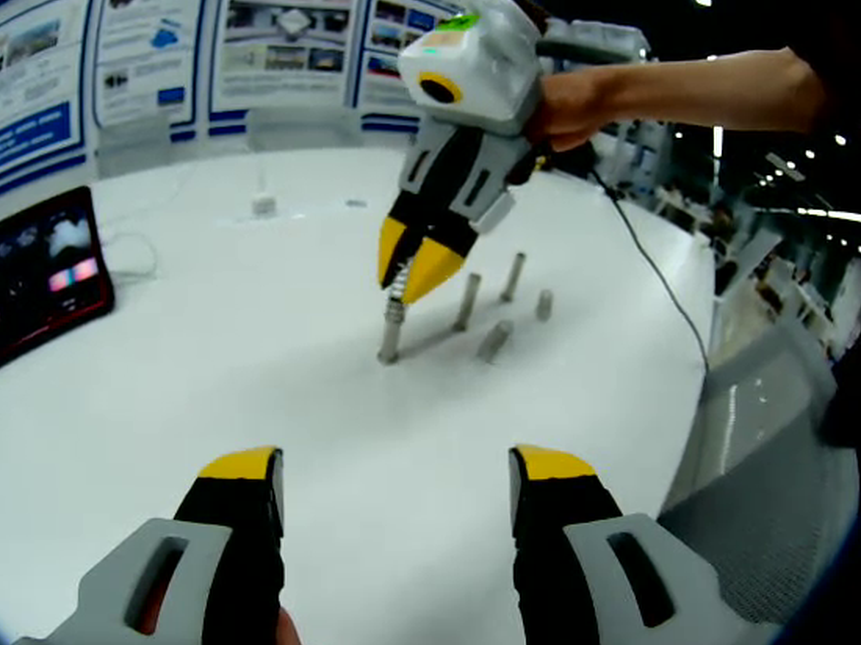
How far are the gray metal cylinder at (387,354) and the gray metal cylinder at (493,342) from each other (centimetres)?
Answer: roughly 9.9 centimetres
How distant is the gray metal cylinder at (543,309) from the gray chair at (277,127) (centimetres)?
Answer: roughly 98.3 centimetres
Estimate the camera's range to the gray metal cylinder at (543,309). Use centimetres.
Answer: roughly 34.3 centimetres
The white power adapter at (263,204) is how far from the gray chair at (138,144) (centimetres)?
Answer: roughly 154.8 centimetres
